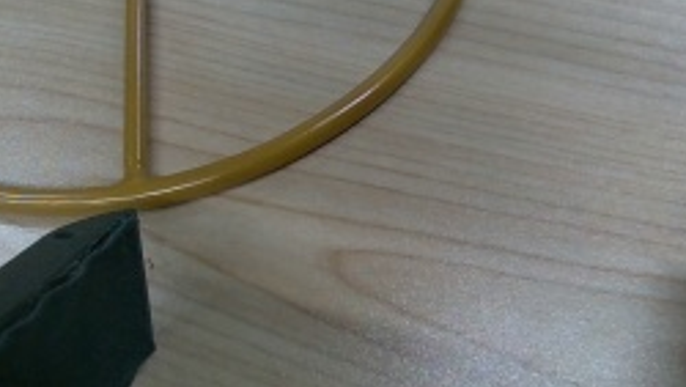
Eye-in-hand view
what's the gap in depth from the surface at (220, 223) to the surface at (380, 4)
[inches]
0.9 in
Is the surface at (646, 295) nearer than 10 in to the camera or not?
yes
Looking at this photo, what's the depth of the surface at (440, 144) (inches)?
4.7 in
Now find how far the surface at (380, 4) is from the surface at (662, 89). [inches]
2.6 in
